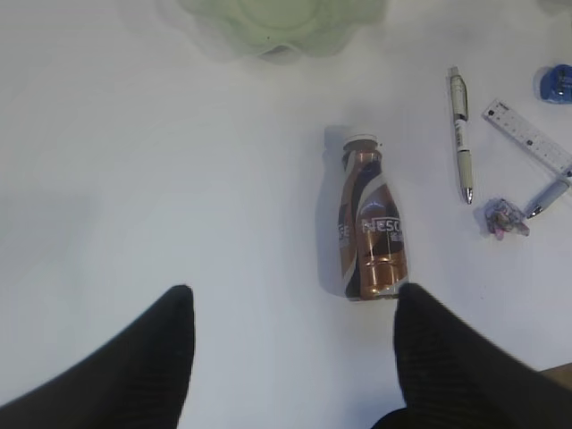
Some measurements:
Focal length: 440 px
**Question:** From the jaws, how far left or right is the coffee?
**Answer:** 6.7 cm right

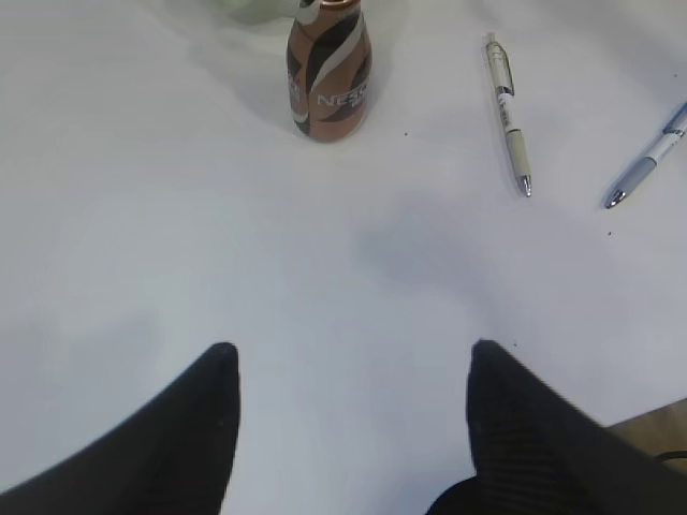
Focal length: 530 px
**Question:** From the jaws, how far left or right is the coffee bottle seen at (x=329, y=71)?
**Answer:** 1.3 cm left

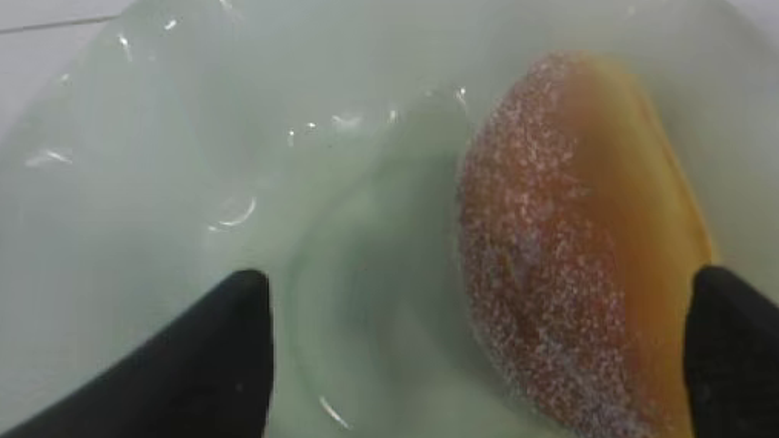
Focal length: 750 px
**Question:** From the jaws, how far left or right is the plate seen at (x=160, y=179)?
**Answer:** 8.7 cm left

